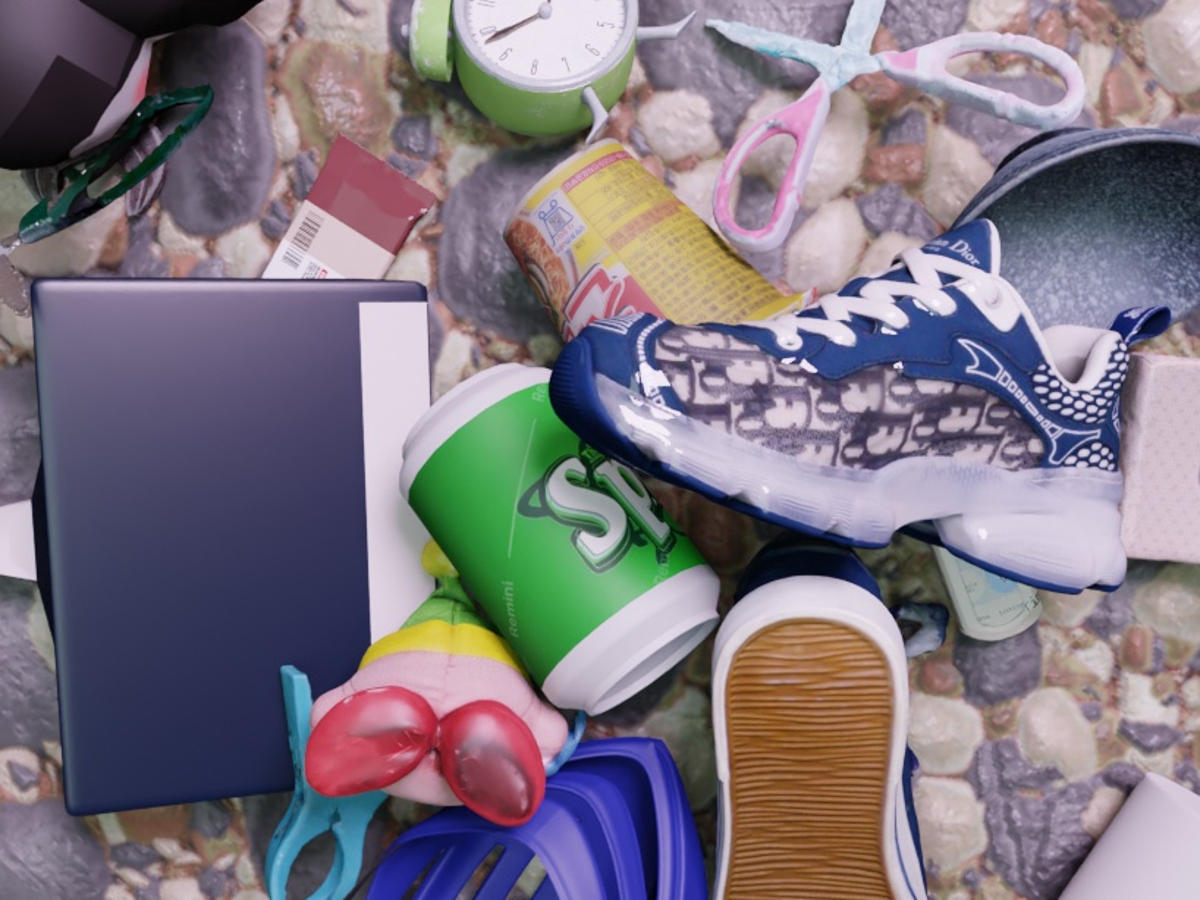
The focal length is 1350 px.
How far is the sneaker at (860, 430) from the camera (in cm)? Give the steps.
Opposite edges: (558, 356), (1123, 481)
True size parallel to the image plane ≈ 22.5 cm
Apparent size = √((1123 - 558)² + (481 - 356)²) = 579 px
Distance from the camera = focal length · true size / apparent size = 1350 · 22.5 / 579 = 52.5 cm
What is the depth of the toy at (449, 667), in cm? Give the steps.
Opposite edges: (461, 583), (314, 790)
True size parallel to the image plane ≈ 11.0 cm
Apparent size = √((461 - 314)² + (790 - 583)²) = 254 px
Distance from the camera = focal length · true size / apparent size = 1350 · 11.0 / 254 = 58.5 cm
